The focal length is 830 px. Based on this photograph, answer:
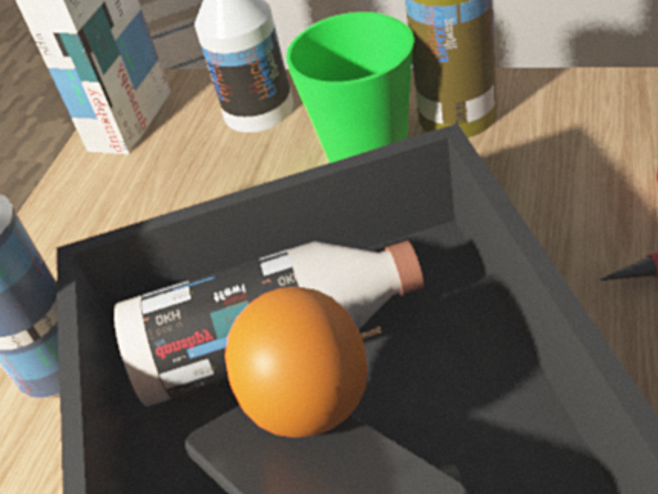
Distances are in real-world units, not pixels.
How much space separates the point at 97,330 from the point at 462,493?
0.814ft

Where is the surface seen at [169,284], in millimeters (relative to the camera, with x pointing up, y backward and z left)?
(-24, -530, 103)

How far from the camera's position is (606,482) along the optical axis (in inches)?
16.47

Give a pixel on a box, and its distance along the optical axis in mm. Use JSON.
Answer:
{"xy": [86, 19], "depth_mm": 604}

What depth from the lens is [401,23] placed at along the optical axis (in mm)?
579

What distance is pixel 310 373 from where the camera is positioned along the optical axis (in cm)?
37.2

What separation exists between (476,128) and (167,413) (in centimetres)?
30.6

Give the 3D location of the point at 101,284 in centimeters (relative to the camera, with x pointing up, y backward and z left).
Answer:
(-2.3, -51.5, 14.2)

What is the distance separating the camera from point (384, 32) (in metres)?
0.598

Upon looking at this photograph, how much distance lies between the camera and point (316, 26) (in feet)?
1.960

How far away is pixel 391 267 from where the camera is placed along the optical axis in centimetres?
48.3

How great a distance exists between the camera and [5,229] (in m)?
0.433

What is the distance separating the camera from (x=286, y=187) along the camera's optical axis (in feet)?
1.646
